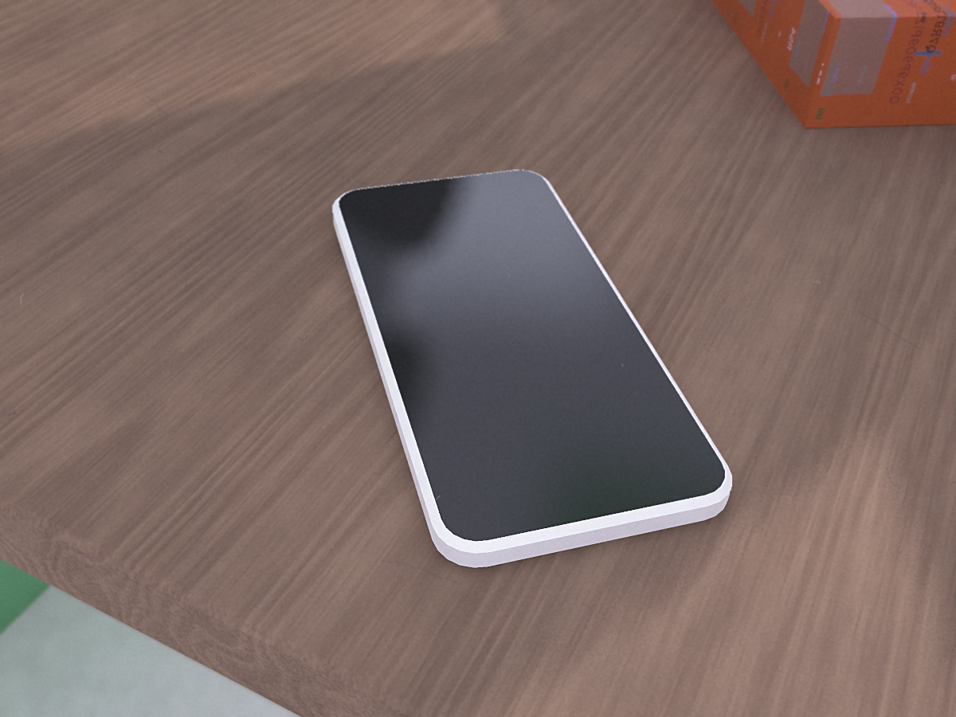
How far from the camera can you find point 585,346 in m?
0.26

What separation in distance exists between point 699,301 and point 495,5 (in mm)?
220

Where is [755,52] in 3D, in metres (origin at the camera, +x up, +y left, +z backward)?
(0.126, -0.115, -0.413)

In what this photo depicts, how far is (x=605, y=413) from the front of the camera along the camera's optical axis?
243 millimetres

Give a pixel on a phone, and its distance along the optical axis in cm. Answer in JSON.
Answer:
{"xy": [519, 372], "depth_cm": 25.3}

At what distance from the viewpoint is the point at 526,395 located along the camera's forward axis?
0.25m

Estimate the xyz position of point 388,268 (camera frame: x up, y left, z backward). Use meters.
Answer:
(0.026, 0.026, -0.284)

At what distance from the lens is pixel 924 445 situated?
250 mm

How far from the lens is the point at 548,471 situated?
228 millimetres

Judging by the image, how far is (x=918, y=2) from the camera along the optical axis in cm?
35.4

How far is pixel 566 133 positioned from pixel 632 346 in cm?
12.9

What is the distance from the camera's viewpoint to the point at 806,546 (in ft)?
0.74

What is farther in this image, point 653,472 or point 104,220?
point 104,220

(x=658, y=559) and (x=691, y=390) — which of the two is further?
(x=691, y=390)

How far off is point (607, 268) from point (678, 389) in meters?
0.06

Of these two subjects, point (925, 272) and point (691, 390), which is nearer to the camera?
point (691, 390)

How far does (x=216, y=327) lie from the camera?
0.28m

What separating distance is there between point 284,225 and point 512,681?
0.562 ft
